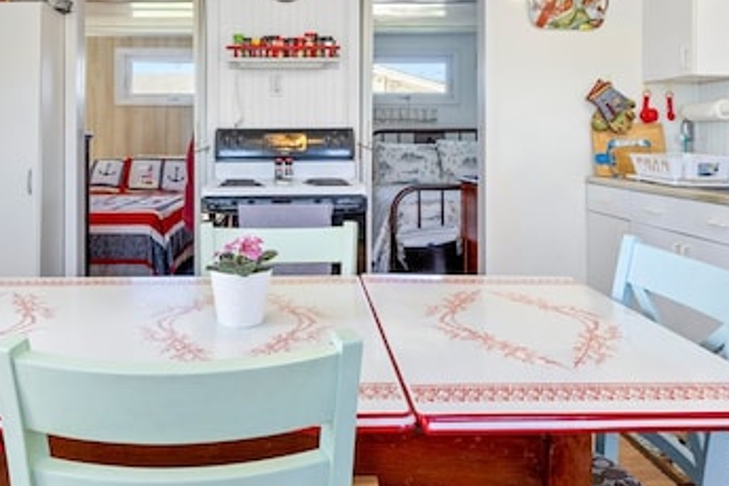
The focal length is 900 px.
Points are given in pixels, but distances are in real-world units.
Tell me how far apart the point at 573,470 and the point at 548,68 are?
4107 mm

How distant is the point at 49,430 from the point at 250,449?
0.33 meters

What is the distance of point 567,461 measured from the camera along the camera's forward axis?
116cm

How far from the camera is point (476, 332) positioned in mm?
1574

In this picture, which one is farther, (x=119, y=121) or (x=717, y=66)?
(x=119, y=121)

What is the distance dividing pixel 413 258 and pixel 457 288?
13.9 feet

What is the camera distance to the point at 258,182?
4.84 metres

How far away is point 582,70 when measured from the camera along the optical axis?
5025mm

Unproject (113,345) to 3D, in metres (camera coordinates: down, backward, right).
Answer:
(0.16, -1.41, -0.40)

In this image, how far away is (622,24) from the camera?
16.5ft

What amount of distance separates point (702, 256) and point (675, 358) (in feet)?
7.89

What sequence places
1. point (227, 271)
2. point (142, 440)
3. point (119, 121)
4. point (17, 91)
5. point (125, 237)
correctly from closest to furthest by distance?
point (142, 440) → point (227, 271) → point (17, 91) → point (125, 237) → point (119, 121)

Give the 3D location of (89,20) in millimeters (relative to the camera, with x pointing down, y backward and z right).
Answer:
(-1983, -7972, -2451)

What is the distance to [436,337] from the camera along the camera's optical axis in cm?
154

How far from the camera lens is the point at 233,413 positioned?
2.79 feet

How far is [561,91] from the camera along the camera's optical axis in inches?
198

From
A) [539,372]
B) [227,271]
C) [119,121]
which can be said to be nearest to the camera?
[539,372]

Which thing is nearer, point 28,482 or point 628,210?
point 28,482

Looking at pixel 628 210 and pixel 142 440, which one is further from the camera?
pixel 628 210

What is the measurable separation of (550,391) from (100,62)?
7748 mm

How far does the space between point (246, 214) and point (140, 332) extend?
171 cm

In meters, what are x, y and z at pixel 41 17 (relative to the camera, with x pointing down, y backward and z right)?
(-1.09, -4.33, -1.57)

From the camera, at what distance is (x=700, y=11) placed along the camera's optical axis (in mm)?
4369
